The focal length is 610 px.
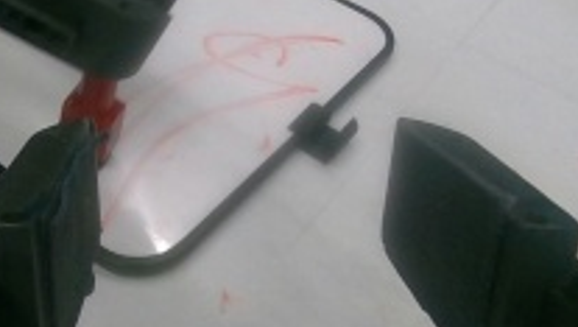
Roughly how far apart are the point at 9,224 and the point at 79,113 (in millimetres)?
106

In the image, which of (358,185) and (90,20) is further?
(358,185)

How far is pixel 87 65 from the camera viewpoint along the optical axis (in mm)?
140

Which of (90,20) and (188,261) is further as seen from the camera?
(188,261)

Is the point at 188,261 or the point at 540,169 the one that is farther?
the point at 540,169

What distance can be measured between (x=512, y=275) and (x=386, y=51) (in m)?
0.182

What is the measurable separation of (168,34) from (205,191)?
7.7 cm

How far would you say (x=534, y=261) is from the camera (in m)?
0.078

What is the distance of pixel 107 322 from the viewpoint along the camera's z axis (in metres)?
0.158

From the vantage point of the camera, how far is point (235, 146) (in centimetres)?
20.2

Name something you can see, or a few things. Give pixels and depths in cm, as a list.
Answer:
- scribbled board (261, 149): 20.4 cm

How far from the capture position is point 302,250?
0.186 meters

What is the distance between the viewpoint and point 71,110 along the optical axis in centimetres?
16.6

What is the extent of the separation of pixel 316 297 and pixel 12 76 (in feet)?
0.420

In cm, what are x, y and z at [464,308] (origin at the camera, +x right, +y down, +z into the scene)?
(2.3, 1.9, 8.7)

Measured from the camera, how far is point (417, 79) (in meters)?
0.249

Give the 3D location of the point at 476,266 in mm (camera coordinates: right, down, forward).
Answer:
(24, 13, 83)

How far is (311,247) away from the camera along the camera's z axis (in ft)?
0.616
